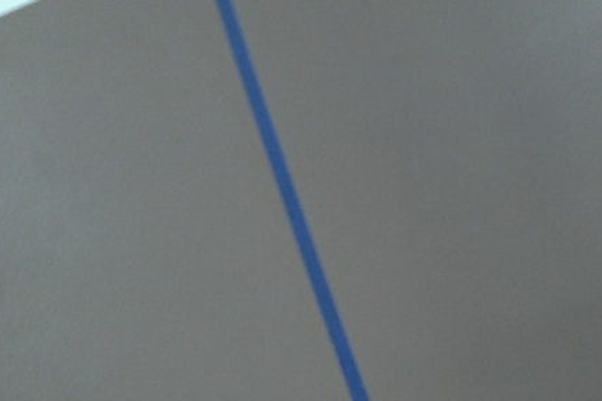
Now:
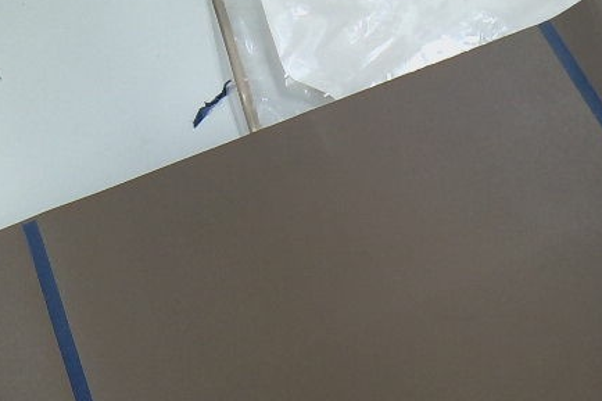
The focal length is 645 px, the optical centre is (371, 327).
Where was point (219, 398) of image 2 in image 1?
[389, 125]
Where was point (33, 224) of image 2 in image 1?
out of view
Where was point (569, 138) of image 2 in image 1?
out of view
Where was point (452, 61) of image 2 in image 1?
out of view
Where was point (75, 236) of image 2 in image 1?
out of view
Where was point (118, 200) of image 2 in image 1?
out of view
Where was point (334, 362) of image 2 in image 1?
[506, 91]
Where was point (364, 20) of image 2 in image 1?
out of view
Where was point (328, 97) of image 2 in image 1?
out of view
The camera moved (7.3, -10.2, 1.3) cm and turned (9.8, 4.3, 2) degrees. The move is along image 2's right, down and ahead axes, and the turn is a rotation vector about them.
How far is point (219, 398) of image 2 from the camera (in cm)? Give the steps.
Match in image 1: (389, 125)
Lens distortion: small
With the camera's turn undone = (389, 125) rotated by (-9.8, -4.3, -2) degrees = (336, 241)
Parallax in y = 241 − 398 = -157 px
Pixels from centre = 241 − 327 = -86 px
Depth = (focal length × move down − pixels from centre × move ahead) ÷ parallax = (645 × (-10.2) − (-86) × 1.3) ÷ (-157) = (-6579 − (-111.8)) ÷ (-157) = -6467.2 ÷ (-157) = 41.2 cm
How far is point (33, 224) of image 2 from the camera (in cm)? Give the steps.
Match in image 1: out of view, so can't triangulate
Estimated depth ≈ 44.8 cm
